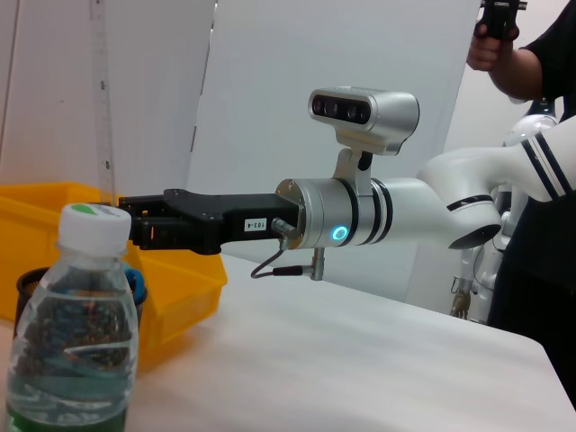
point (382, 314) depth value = 0.77m
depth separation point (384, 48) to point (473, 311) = 1.52m
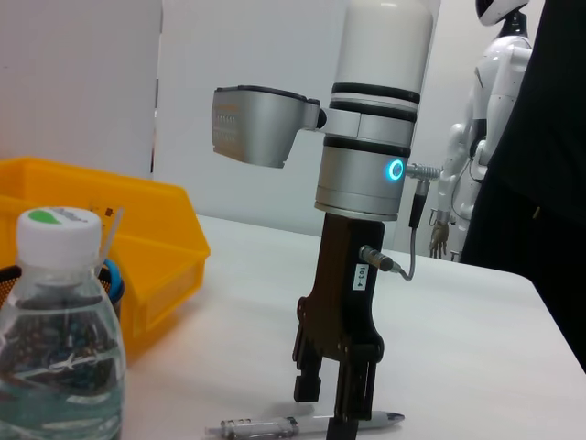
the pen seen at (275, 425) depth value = 0.39m
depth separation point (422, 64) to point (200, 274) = 0.23m
